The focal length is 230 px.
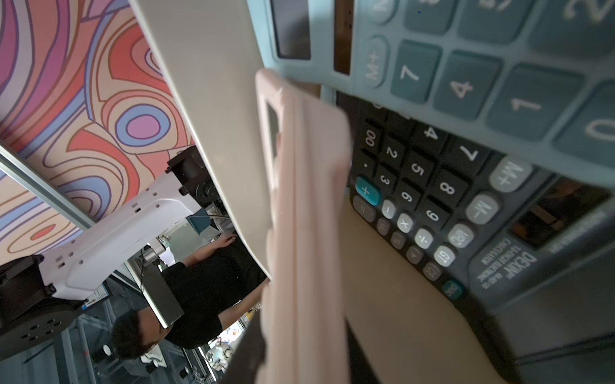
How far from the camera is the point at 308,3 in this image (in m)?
0.10

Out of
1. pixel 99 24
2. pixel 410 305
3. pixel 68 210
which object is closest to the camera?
pixel 410 305

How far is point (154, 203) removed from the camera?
33.2cm

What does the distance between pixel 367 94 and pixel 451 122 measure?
0.04 meters

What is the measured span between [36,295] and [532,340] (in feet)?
1.51

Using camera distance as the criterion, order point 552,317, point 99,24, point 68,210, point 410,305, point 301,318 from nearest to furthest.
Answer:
point 301,318, point 552,317, point 410,305, point 99,24, point 68,210

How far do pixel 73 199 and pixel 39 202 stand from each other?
53mm

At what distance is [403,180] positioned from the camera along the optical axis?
0.14 m

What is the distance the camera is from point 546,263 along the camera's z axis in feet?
0.31

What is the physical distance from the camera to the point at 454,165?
0.11 metres

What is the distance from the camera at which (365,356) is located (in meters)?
0.07

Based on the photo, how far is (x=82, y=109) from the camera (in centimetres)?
46.1

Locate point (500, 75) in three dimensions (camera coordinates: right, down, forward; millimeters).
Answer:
(56, -31, 67)

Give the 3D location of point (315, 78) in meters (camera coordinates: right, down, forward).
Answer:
(0.004, -0.053, 0.115)

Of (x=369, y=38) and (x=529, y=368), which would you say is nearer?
(x=369, y=38)

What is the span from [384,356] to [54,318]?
1.272ft

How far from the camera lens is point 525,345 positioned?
0.11 m

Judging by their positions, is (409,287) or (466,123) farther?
(409,287)

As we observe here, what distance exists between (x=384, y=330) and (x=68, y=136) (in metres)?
0.66

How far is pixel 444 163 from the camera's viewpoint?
112 mm

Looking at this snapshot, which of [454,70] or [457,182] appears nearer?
[454,70]

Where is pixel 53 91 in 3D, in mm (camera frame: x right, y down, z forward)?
(-481, -178, 420)

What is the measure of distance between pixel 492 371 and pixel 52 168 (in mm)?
749
